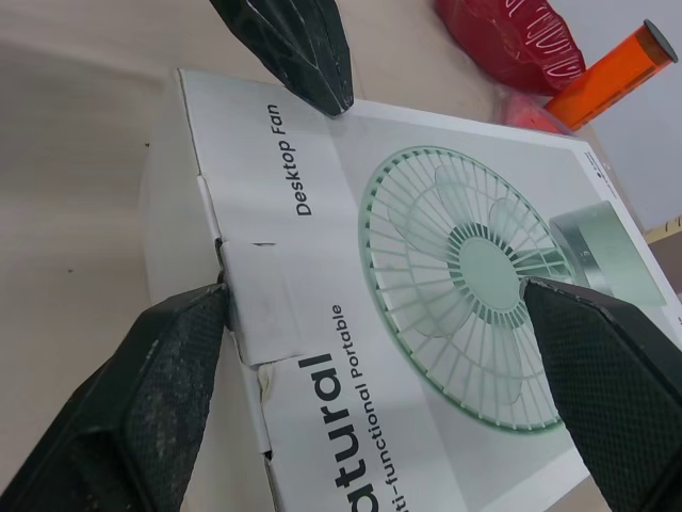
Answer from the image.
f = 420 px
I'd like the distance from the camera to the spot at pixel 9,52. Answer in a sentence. Measured from the camera, the spot at pixel 9,52 is 18.9 cm away.
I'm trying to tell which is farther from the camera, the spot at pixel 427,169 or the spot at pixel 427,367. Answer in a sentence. Measured from the camera, the farther of the spot at pixel 427,169 and the spot at pixel 427,367 is the spot at pixel 427,169.
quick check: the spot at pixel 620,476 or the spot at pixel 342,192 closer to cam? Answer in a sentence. Of the spot at pixel 620,476 and the spot at pixel 342,192, the lower depth value goes to the spot at pixel 620,476.
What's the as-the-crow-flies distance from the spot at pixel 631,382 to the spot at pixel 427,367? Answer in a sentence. The straight-line distance between the spot at pixel 631,382 and the spot at pixel 427,367 is 5.9 cm.
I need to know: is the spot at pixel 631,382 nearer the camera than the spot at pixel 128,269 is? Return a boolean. True
